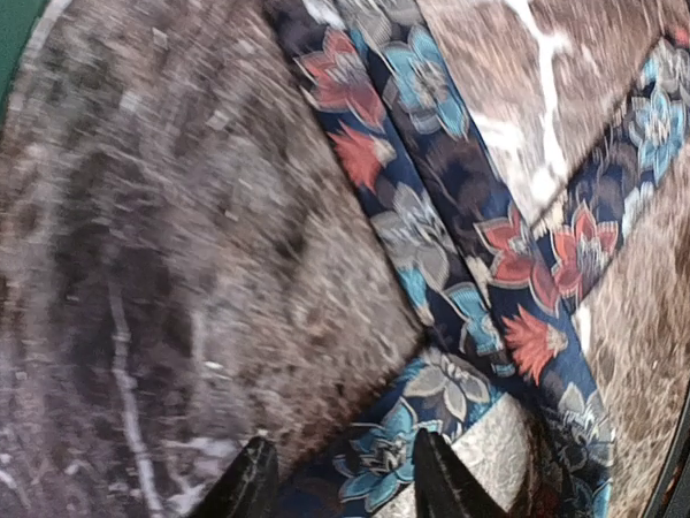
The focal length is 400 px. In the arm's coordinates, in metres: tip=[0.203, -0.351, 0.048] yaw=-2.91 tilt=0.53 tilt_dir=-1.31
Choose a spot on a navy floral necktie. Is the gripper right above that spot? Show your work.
Navy floral necktie: at (377, 86)
Spot straight below the gripper: (346, 416)
Offset right in the picture ≈ 0.013 m
Offset up in the picture ≈ 0.110 m
Picture right, in the arm's axes = (cos(yaw), sin(yaw)) = (cos(-2.91), sin(-2.91)) = (-0.973, -0.230)
Picture up, in the arm's axes = (-sin(yaw), cos(yaw)) = (0.230, -0.973)
Move = offset right * picture right + offset up * picture up = 0.013 * (-0.973, -0.230) + 0.110 * (0.230, -0.973) = (0.013, -0.110) m
Goal = tip + move = (0.203, -0.351) + (0.013, -0.110) = (0.216, -0.461) m
Length of the move = sqrt(0.013^2 + (-0.110)^2) = 0.111 m
Lined up (within 0.02 m)? 0.111 >= 0.02, so no
